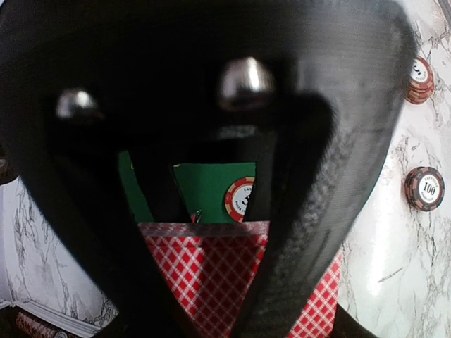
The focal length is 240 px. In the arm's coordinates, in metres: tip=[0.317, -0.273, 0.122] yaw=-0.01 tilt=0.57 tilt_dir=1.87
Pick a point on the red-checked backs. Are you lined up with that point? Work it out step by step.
Red-checked backs: pixel (211, 274)
Where the gripper would land: (232, 297)
Gap right in the image ≈ 0.001 m
Gap up in the image ≈ 0.020 m
Image right, in the arm's axes = (cos(yaw), sin(yaw)) = (cos(-0.01), sin(-0.01)) = (1.000, -0.010)
Image up, in the arm's axes = (-sin(yaw), cos(yaw)) = (0.010, 1.000)
Move = gap right × image right + gap up × image up = 0.001 × (1.000, -0.010) + 0.020 × (0.010, 1.000) = (0.001, 0.020) m
Target = tip + move = (0.317, -0.273) + (0.001, 0.020) = (0.318, -0.253) m
Length of the move = √(0.001² + 0.020²) = 0.02002 m
Lined up (within 0.02 m)? 0.02002 ≥ 0.02, so no
